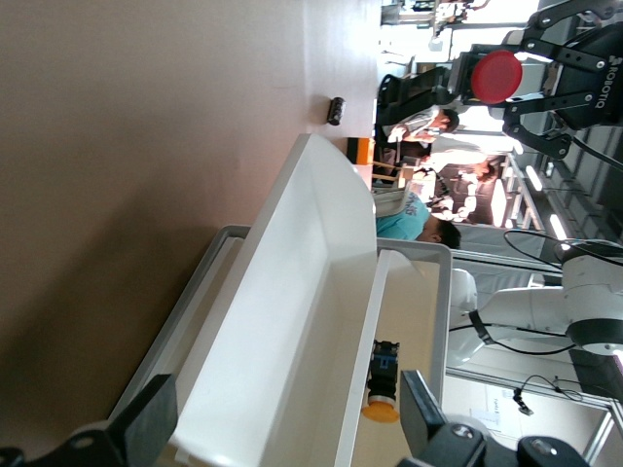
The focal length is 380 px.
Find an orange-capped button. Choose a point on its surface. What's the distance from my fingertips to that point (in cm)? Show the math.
Where the fingertips would meet: pixel (290, 380), depth: about 16.4 cm
Orange-capped button: pixel (384, 384), depth: about 39.0 cm
Ahead = object depth - fingertip depth = 39.0 - 16.4 = 22.6 cm
Right of the fingertips: about 8.2 cm
Down from the fingertips: about 9.0 cm
Total distance = sqrt(ahead^2 + right^2 + down^2) = sqrt(22.6^2 + 8.2^2 + 9.0^2) = 25.7 cm
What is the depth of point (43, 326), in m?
0.28
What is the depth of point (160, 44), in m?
0.35
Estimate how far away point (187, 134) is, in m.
0.41
